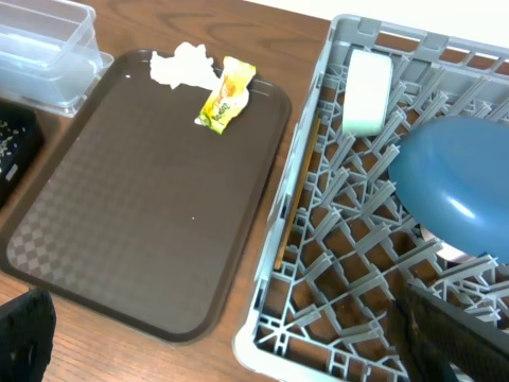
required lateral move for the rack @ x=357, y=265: right
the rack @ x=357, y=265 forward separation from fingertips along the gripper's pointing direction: 10.9 in
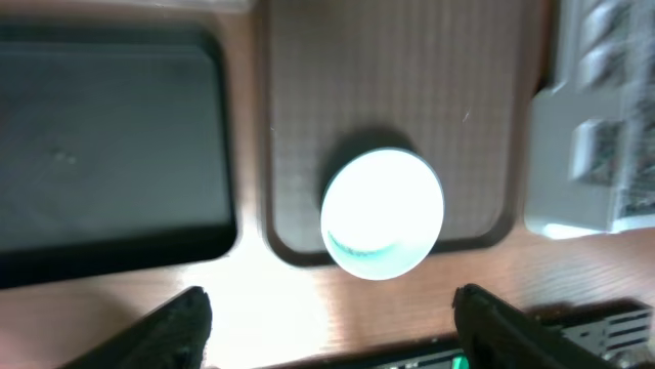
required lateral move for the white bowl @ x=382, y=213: right
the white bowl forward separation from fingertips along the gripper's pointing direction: 8.8 in
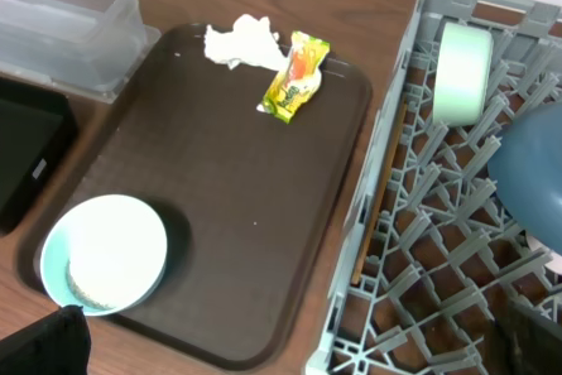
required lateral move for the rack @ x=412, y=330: right
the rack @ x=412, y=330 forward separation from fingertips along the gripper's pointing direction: 9.0 in
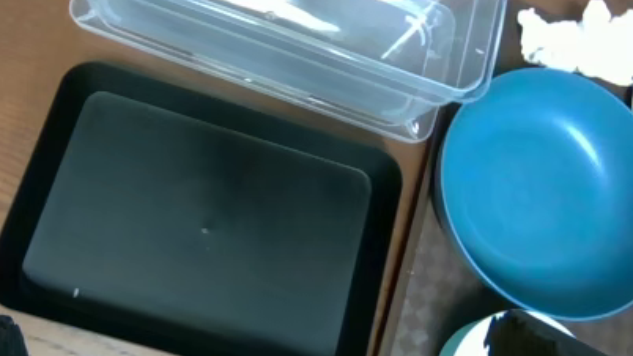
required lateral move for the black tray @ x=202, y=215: left
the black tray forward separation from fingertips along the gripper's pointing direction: 10.7 in
